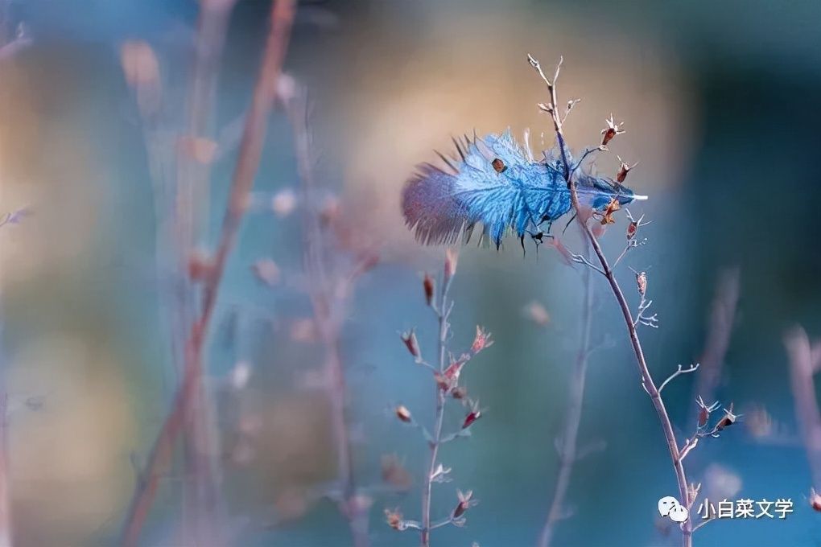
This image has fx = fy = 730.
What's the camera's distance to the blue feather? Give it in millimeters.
158
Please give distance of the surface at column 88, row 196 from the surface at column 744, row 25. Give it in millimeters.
151
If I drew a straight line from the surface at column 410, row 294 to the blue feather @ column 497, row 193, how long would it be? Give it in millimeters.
30
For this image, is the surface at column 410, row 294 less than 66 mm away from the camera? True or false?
false
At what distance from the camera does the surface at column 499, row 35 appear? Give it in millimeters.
162
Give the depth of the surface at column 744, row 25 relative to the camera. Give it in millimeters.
163
